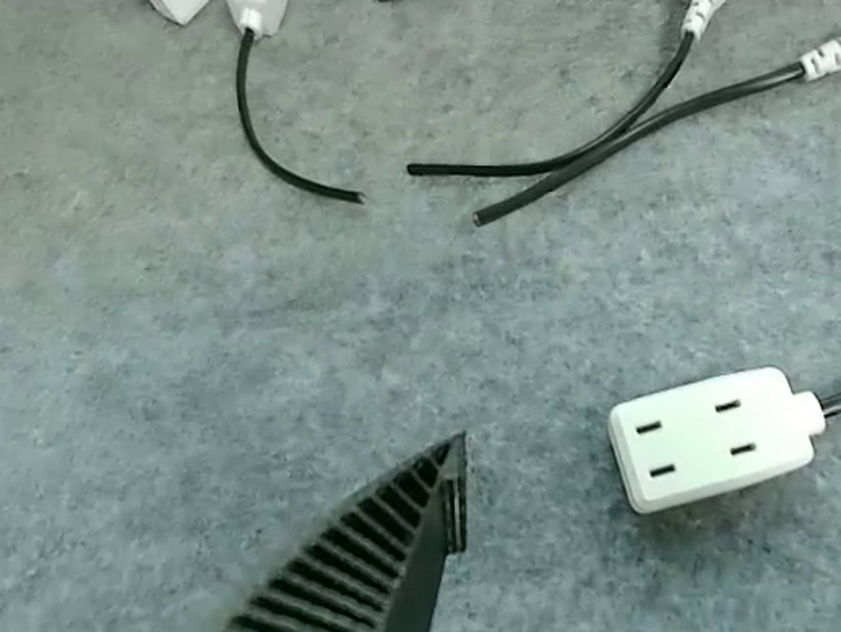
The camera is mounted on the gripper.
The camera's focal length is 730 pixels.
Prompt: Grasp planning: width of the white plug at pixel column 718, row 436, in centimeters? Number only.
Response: 2.9

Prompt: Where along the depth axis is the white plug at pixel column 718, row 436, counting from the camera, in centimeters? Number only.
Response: 19.4

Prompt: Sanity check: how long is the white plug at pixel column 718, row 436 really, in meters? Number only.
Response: 0.056

